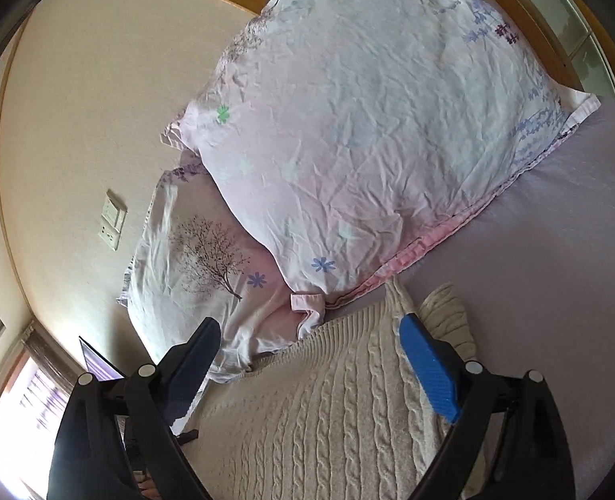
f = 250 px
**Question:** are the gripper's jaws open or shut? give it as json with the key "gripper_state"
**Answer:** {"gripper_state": "open"}

**Question:** Is the point at (292,235) nearer than 400 millimeters to the camera or not? (yes/no)
**Answer:** Yes.

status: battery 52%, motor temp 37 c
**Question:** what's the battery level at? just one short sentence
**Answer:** the battery is at 52%.

**Question:** Given the point at (256,365) and the point at (358,123), return the one farther from the camera.
**Answer:** Of the point at (256,365) and the point at (358,123), the more distant from the viewpoint is the point at (256,365).

**Question:** I want to know how far the switch plate at (114,219) is from the camera.
**Answer:** Seen from the camera, the switch plate at (114,219) lies at a depth of 505 millimeters.

**Question:** how far away is the point at (387,133) from the camera in this shot
**Answer:** Measured from the camera, the point at (387,133) is 181 millimeters away.

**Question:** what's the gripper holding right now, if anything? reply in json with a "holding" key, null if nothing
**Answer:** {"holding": null}

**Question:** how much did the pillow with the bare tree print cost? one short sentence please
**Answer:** i can't tell what it cost from a photo.

